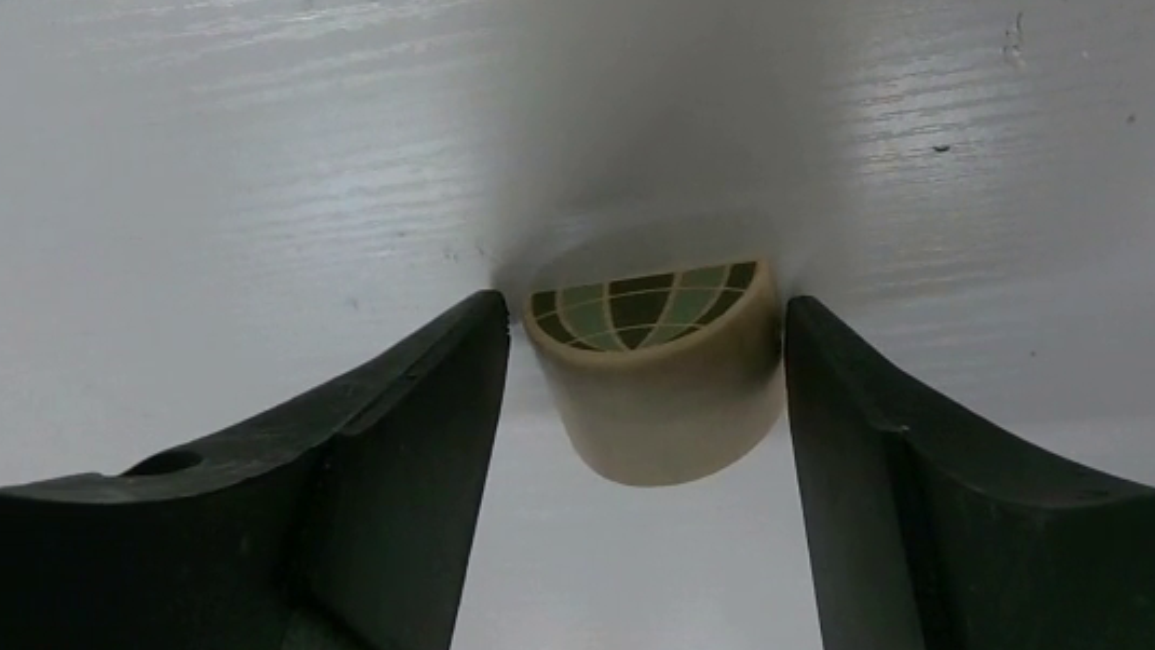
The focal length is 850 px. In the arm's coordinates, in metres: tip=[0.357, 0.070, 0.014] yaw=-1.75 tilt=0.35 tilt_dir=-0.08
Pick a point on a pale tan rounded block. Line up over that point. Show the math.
Pale tan rounded block: pixel (663, 415)
Where the gripper would land: (642, 314)
Error right in the image: about 0.005 m
Error up in the image: about -0.003 m
Image right, in the arm's axes = (cos(yaw), sin(yaw)) = (cos(-1.75), sin(-1.75)) = (-0.178, -0.984)
Image up, in the arm's axes = (-sin(yaw), cos(yaw)) = (0.984, -0.178)
Move = error right * image right + error up * image up = 0.005 * (-0.178, -0.984) + (-0.003) * (0.984, -0.178) = (-0.004, -0.004) m
Target = tip + move = (0.357, 0.070) + (-0.004, -0.004) = (0.353, 0.066) m
Distance to move = sqrt((-0.004)^2 + (-0.004)^2) = 0.006 m
Lined up already (within 0.02 m)? 0.006 < 0.02, so yes
